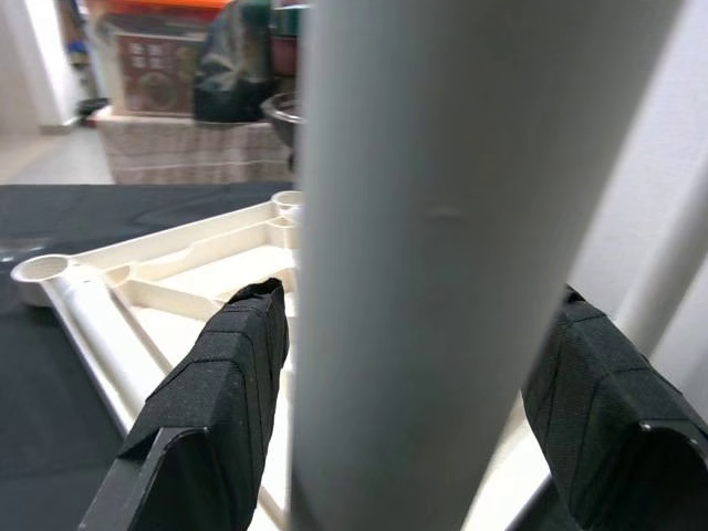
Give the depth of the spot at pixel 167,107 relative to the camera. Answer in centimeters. 102.1
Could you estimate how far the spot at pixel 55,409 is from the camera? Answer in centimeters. 36.7
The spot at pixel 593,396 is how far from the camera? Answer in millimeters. 67
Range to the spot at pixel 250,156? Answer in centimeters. 108.9
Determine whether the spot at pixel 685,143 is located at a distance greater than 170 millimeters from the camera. Yes
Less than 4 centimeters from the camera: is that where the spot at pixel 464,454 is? No
